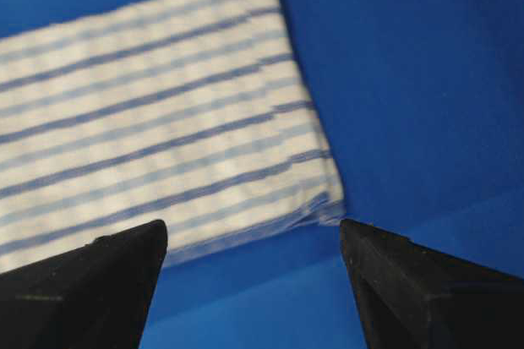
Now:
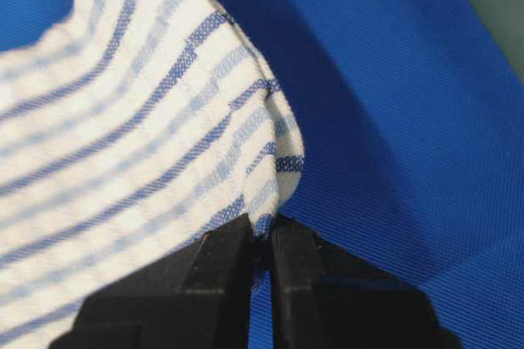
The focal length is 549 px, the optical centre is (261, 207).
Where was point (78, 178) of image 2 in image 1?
[210, 100]
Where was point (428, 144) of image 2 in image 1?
[479, 107]
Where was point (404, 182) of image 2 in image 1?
[457, 134]
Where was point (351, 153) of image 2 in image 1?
[419, 106]
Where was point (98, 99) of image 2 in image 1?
[229, 42]
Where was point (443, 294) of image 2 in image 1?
[477, 220]
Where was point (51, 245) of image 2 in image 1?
[188, 147]
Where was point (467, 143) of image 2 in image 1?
[511, 109]
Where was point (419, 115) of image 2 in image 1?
[475, 83]
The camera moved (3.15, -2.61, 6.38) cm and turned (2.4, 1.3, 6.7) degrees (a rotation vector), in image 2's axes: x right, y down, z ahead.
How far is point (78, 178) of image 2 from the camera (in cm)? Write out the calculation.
In image 1: (210, 100)
Lens distortion: small
Corrected for the turn = (210, 100) rotated by (-2.4, -1.3, -6.7) degrees = (187, 131)
Disparity in x = 187 - 78 = 109 px
Pixels from centre = 187 - 261 = -74 px
Depth = (focal length * move right - pixels from centre * move ahead) / disparity = (549 * 3.15 - (-74) * 6.38) / 109 = (1729.35 - (-472.12)) / 109 = 2201.47 / 109 = 20.2 cm
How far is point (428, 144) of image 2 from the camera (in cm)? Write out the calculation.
In image 1: (479, 107)
Lens distortion: small
Corrected for the turn = (479, 107) rotated by (-2.4, -1.3, -6.7) degrees = (452, 108)
Disparity in y = 108 - 144 = -36 px
Pixels from centre = 108 - 207 = -99 px
Depth = (focal length * move down - pixels from centre * move ahead) / disparity = (549 * (-2.61) - (-99) * 6.38) / (-36) = (-1432.89 - (-631.62)) / (-36) = -801.27 / (-36) = 22.3 cm
